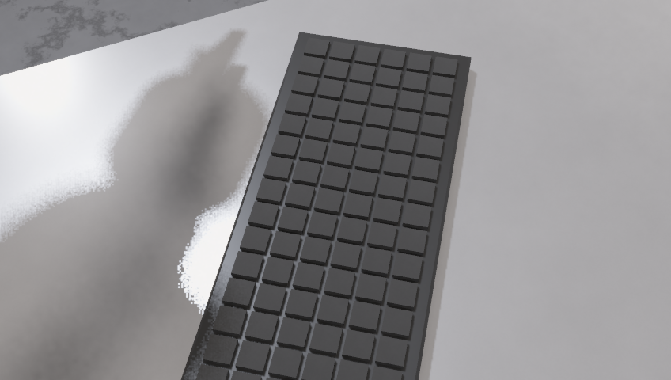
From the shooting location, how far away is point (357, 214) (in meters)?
0.530

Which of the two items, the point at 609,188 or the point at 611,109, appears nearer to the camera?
the point at 609,188

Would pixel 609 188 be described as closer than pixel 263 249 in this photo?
No

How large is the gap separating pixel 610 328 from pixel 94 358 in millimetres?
305

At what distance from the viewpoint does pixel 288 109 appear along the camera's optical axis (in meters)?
0.582

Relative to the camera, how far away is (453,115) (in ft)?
1.911

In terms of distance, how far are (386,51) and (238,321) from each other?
23.8cm

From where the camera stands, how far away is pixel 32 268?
527 millimetres

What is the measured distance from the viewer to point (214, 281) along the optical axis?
0.507 meters

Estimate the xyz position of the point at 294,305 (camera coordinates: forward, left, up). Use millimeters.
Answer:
(492, 24, -68)

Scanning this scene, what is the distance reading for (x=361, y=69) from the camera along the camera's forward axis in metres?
0.605

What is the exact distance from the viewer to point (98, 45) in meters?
1.759

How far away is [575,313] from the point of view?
0.508 meters

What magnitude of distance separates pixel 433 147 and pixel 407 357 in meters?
0.152

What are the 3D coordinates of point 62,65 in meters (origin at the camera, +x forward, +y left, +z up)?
(0.631, 0.205, 0.093)

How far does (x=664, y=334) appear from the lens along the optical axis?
499 millimetres

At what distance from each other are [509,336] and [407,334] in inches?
2.53

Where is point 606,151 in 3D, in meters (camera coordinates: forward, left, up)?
(0.581, -0.187, 0.027)

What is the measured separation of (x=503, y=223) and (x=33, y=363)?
301 millimetres

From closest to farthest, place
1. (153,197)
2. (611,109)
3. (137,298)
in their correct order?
1. (137,298)
2. (153,197)
3. (611,109)

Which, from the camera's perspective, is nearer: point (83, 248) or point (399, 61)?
point (83, 248)

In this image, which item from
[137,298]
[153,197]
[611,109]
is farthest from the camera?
[611,109]

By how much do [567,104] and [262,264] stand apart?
0.255m
